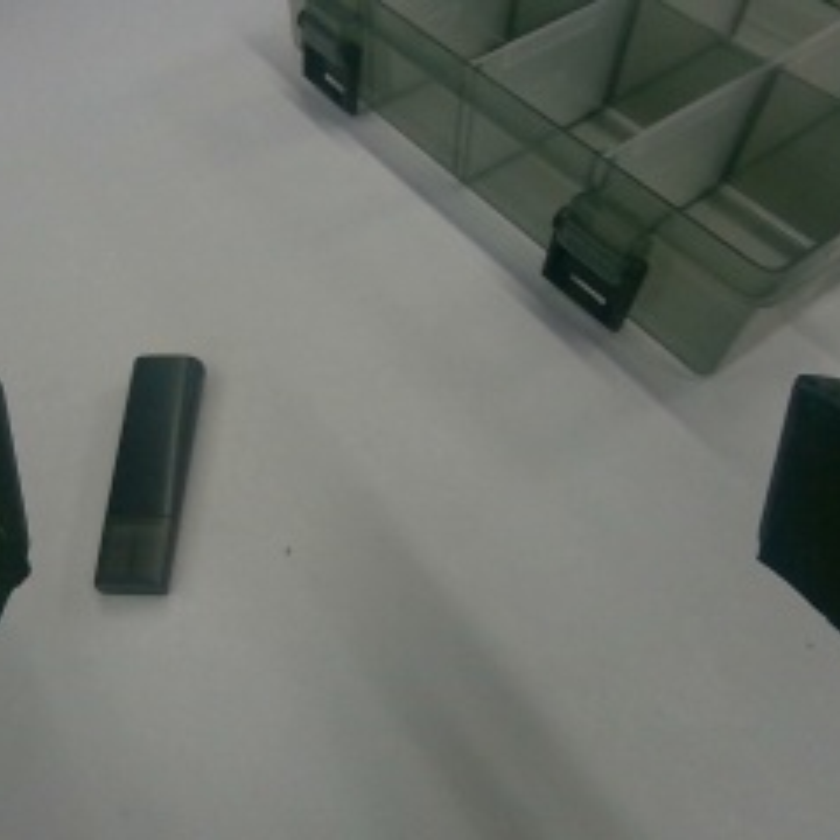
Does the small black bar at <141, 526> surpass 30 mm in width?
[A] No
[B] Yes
A
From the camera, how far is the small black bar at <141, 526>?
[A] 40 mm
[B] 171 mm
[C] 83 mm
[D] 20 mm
B
